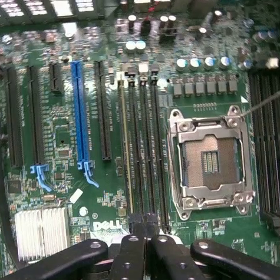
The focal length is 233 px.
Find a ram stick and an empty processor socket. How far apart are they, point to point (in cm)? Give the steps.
Ram stick: at (126, 148), depth ≈ 21.3 cm
Empty processor socket: at (211, 161), depth ≈ 21.6 cm
Gap across the image ≈ 8.0 cm
Depth gap = 21.6 − 21.3 = 0.3 cm
Straight-line distance = √(gap across the image² + depth gap²) = √(8.0² + 0.3²) = 8.0 cm
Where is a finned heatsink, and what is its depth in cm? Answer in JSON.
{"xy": [41, 233], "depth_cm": 20.4}
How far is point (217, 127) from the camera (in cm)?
21.3
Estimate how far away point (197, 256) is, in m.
0.10
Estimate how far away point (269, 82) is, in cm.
21.9
